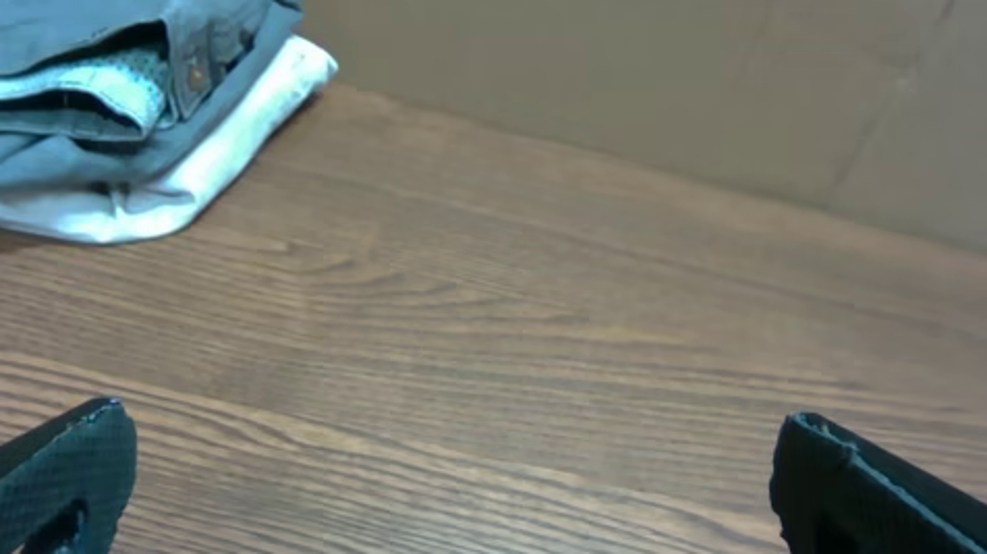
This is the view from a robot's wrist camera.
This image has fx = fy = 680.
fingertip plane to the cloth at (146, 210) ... 25.3 centimeters
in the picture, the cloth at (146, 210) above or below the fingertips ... above
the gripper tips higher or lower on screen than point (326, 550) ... higher
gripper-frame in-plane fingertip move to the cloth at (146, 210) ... 16.9 centimeters to the left; 9.2 centimeters down
